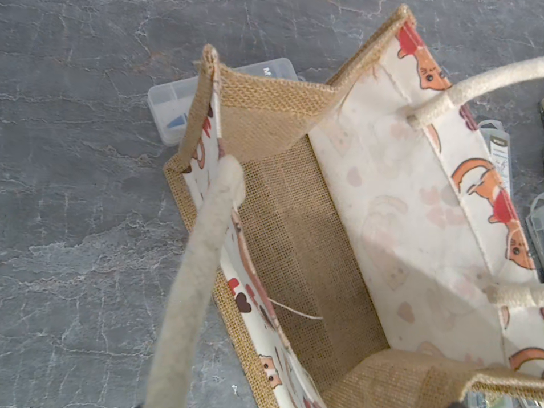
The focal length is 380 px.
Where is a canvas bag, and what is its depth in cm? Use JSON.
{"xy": [360, 153], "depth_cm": 29.1}
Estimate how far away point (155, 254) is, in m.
0.278
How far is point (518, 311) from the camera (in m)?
0.225
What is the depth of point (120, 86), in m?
0.294
